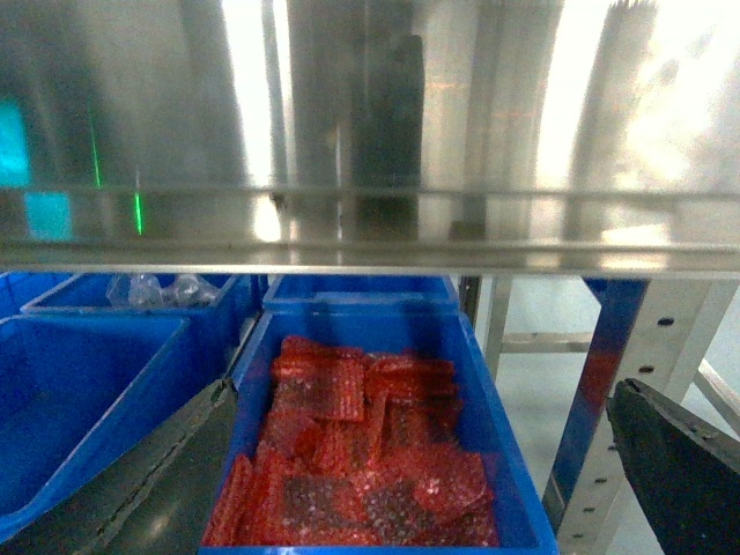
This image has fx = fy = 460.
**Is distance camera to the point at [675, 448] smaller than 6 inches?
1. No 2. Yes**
2

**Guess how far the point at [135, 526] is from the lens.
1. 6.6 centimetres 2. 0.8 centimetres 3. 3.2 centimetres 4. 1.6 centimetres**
1

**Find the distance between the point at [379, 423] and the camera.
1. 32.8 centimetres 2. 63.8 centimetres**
2

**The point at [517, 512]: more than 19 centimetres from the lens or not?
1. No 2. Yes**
2

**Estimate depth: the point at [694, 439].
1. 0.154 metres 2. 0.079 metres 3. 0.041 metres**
2

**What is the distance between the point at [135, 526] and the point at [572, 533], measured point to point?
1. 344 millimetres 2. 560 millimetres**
2

